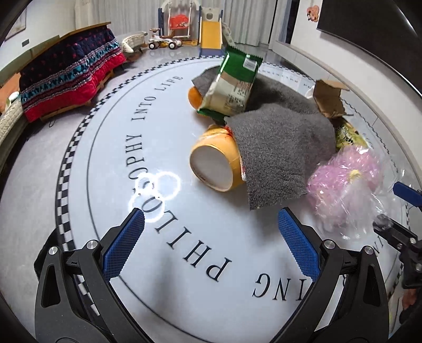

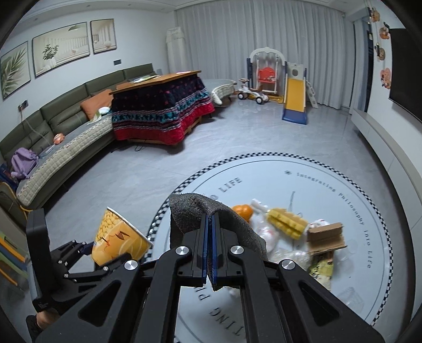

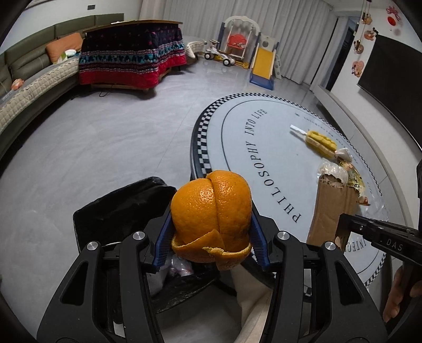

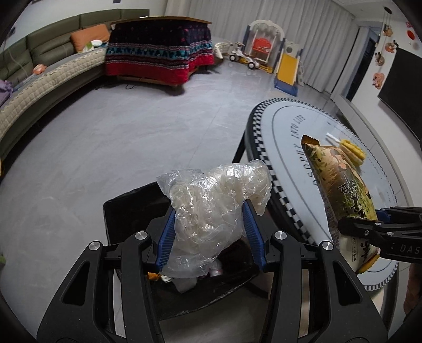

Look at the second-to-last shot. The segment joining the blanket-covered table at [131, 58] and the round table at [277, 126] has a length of 1231 mm.
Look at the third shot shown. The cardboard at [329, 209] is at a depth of 129 mm.
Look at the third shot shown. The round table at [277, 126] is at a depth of 468 mm.
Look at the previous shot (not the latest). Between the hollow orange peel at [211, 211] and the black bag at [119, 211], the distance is 445 mm.
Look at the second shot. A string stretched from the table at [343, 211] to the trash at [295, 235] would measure 237 mm.
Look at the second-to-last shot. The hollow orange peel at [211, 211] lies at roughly 91 mm from the camera.
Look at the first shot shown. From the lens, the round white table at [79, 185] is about 152 mm away.
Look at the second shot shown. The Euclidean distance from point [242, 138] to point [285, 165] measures 1115 mm.
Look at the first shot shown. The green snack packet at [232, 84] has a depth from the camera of 164 mm.
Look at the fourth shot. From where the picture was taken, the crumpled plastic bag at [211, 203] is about 101 mm away.
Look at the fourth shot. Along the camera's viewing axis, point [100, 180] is 650 mm out.
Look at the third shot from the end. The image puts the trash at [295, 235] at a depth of 334 mm.
